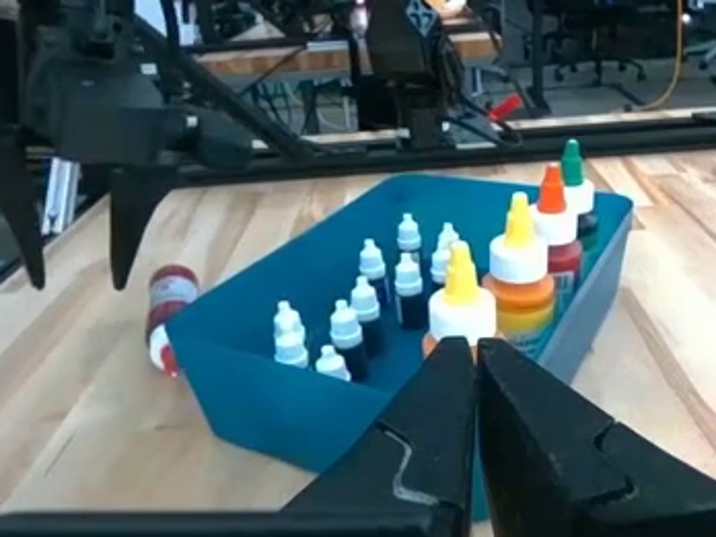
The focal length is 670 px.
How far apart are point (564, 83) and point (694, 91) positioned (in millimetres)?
688

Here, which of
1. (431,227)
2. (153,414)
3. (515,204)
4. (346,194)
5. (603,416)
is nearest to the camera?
(603,416)

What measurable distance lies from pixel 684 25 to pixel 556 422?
13.280ft

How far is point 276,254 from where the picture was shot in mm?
378

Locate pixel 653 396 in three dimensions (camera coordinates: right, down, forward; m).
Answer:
(0.158, 0.068, 0.346)

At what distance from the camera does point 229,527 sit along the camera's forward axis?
0.04 meters

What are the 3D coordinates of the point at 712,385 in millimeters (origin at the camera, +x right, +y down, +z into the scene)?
(193, 64, 347)

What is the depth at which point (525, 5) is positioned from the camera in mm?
3294

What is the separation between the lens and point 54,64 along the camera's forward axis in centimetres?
33.4

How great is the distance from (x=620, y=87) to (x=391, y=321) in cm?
350.0

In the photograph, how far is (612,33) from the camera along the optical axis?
11.269 feet

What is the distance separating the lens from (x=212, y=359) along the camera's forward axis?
0.32m

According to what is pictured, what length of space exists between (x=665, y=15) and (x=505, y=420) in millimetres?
3909

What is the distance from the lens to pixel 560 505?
64 millimetres

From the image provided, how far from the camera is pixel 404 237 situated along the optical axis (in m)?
0.45

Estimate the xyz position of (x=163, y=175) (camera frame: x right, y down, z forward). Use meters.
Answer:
(-0.108, -0.052, 0.387)

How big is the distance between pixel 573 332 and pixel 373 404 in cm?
11.3

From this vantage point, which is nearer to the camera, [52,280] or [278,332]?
[278,332]

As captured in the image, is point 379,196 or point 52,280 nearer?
point 379,196

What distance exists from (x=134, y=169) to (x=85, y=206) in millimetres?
377

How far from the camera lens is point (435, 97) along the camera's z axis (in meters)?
0.71

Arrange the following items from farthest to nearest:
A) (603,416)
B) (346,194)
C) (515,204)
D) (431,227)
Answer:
(346,194) → (431,227) → (515,204) → (603,416)
